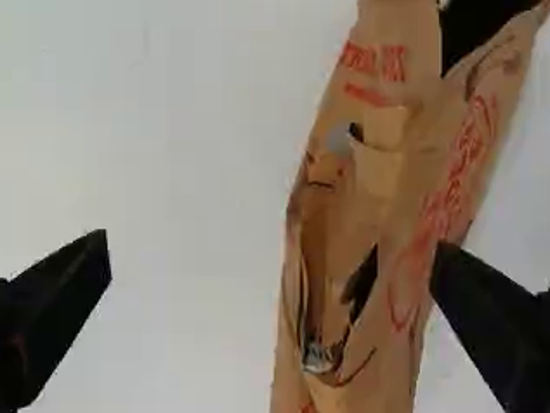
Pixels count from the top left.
What's the depth to point <243, 242>?
A. 27.0 centimetres
B. 57.6 centimetres
-> B.
The brown paper bag seen at <392, 191> and point <127, 238>: which is further from the camera?
A. point <127, 238>
B. the brown paper bag seen at <392, 191>
-> A.
What depth would a depth sensor at the camera report for point <224, 186>?
A. 83.9 centimetres
B. 125.9 centimetres
C. 55.9 centimetres
-> C.
